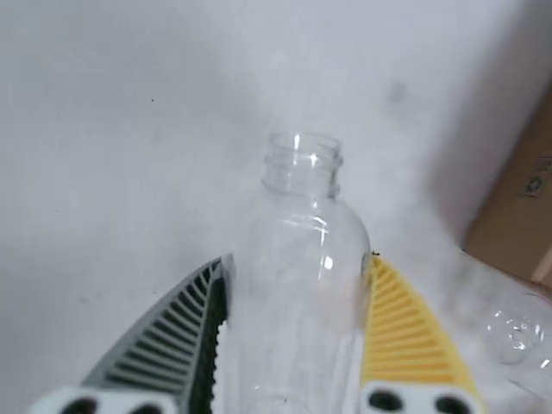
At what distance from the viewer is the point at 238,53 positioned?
0.560ft

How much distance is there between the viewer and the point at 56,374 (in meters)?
0.188

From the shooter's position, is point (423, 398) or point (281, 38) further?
point (281, 38)

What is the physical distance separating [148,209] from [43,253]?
0.173 feet

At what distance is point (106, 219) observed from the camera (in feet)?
0.586

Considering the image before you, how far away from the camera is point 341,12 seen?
0.559ft

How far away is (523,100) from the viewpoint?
18.0 cm

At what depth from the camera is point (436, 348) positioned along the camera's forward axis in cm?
9.1

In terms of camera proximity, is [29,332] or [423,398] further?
[29,332]

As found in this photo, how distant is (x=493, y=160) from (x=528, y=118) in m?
0.024

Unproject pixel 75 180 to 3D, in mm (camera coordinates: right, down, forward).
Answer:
(-90, -13, 176)

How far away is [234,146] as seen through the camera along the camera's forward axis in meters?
0.176

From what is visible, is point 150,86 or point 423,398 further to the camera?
point 150,86

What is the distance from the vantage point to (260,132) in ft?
0.577

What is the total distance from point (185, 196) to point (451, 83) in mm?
132

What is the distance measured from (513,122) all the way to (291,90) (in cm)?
10.4

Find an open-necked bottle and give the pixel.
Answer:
[297,198]

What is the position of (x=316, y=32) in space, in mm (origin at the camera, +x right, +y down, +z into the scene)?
(18, -77, 171)
